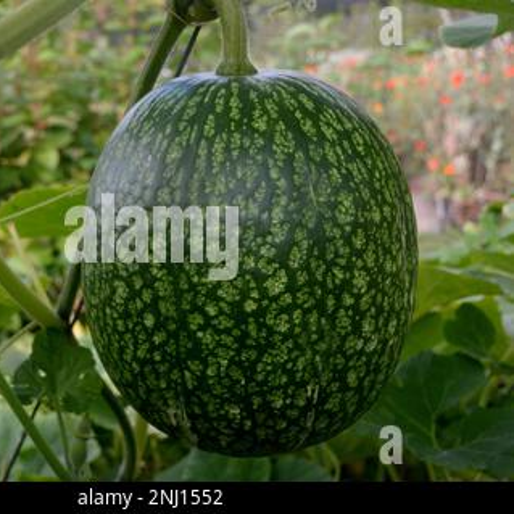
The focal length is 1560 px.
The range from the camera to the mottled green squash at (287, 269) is 921 millimeters.
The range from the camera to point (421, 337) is 1316 millimeters.
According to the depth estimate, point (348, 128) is 960 millimeters from the camera.
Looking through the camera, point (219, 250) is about 923 millimeters away.
